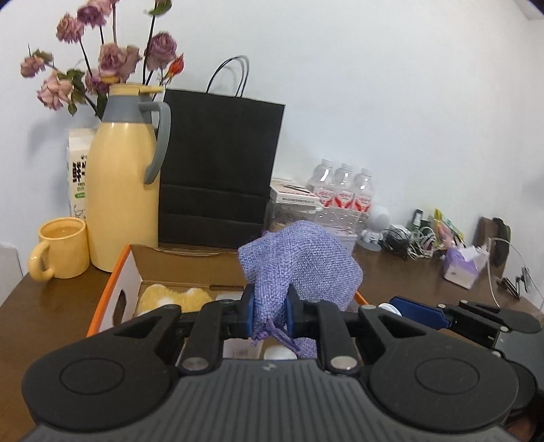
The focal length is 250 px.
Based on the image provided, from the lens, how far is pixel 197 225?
0.542 metres

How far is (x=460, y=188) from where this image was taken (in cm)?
82.5

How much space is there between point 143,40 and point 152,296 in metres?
0.598

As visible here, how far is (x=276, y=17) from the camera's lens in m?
0.490

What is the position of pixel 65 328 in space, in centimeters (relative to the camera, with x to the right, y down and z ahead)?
(-27.6, 13.6, 23.8)

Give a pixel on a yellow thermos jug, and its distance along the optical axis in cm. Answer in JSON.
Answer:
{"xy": [125, 190], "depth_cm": 34.7}

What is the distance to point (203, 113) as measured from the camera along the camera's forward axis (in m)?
0.471

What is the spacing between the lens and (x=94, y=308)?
0.961 ft

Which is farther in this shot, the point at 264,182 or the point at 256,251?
the point at 264,182

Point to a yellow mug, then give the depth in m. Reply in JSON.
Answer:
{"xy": [61, 251], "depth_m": 0.307}

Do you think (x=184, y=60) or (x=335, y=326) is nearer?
(x=335, y=326)

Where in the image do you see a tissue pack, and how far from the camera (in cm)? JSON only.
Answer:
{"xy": [465, 265], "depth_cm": 57.2}

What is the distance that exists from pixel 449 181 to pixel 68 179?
3.848 feet

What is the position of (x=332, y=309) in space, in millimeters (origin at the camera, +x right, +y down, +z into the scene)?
(25, 33, 97)

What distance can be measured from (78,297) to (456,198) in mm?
1214

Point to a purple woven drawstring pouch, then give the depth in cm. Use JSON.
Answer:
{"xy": [302, 263], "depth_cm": 16.1}

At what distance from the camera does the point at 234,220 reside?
55.5 centimetres

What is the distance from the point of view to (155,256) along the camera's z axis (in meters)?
0.365

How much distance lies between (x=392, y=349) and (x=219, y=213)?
50.8cm

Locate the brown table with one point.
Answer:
(51, 299)

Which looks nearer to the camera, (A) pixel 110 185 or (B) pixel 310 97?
(A) pixel 110 185

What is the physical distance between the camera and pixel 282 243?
16.2 cm

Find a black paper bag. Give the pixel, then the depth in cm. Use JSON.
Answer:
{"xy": [221, 170], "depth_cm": 51.6}
